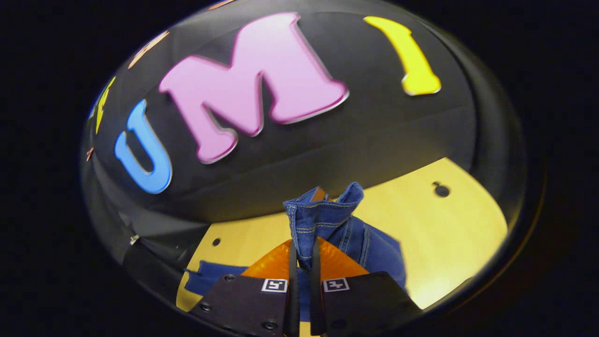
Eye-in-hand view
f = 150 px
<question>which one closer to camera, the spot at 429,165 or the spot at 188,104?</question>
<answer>Pretty sure it's the spot at 188,104.</answer>
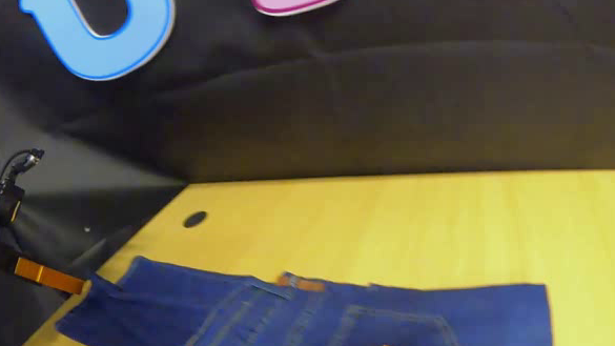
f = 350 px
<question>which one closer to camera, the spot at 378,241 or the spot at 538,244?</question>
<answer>Pretty sure it's the spot at 538,244.</answer>
